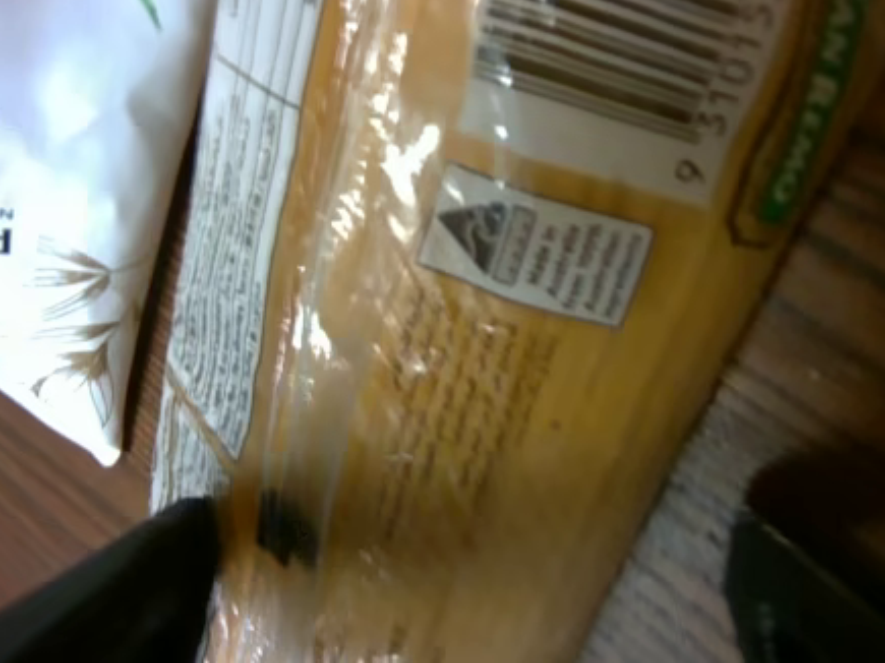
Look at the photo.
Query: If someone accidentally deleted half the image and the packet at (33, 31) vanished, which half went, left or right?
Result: Left
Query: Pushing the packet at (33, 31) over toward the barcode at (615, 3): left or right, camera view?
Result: Right
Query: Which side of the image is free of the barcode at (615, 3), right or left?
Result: Left
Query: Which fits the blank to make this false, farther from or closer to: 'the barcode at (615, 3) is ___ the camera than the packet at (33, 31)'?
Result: Farther from
